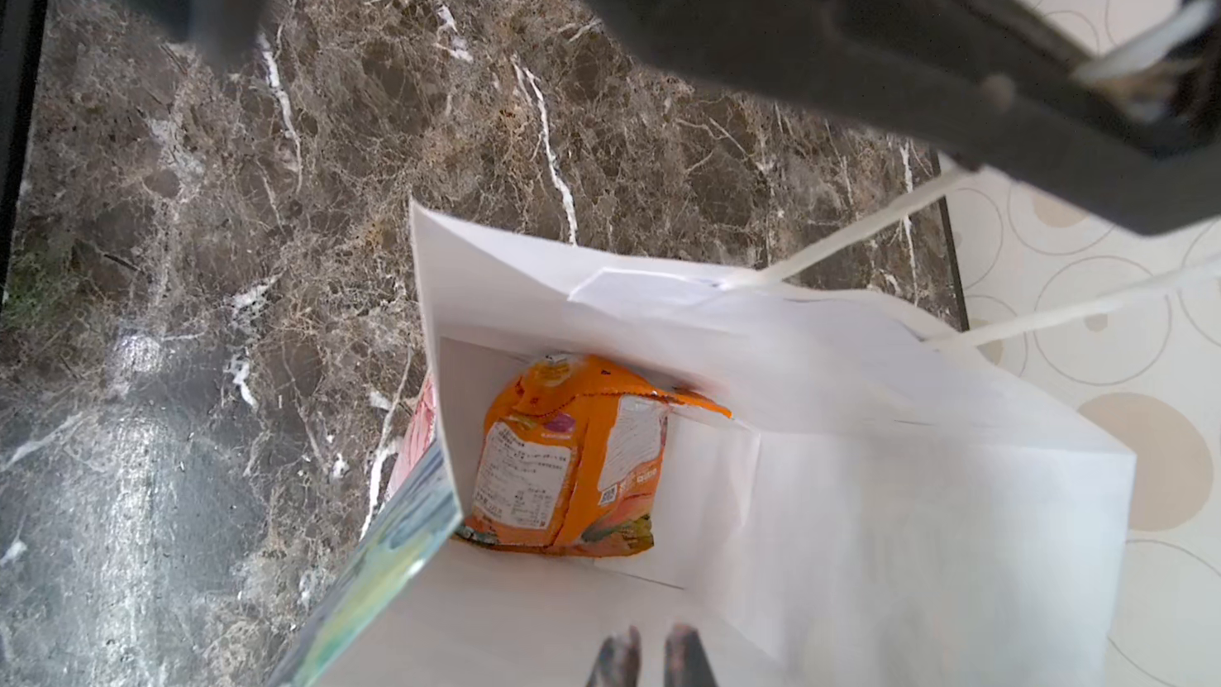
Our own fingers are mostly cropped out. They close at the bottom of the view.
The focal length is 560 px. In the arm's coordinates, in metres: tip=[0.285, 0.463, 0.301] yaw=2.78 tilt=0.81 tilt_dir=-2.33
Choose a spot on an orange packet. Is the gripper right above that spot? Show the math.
Orange packet: at (576, 424)
Spot straight below the gripper: (474, 544)
Offset right in the picture ≈ 0.041 m
Offset up in the picture ≈ 0.063 m
Picture right, in the arm's axes = (cos(yaw), sin(yaw)) = (cos(2.78), sin(2.78)) = (-0.935, 0.354)
Picture up, in the arm's axes = (-sin(yaw), cos(yaw)) = (-0.354, -0.935)
Move = offset right × picture right + offset up × picture up = 0.041 × (-0.935, 0.354) + 0.063 × (-0.354, -0.935) = (-0.061, -0.044) m
Goal = tip + move = (0.285, 0.463) + (-0.061, -0.044) = (0.224, 0.419) m
Length of the move = √((-0.061)² + (-0.044)²) = 0.075 m
Lined up (within 0.02 m)? 0.075 ≥ 0.02, so no
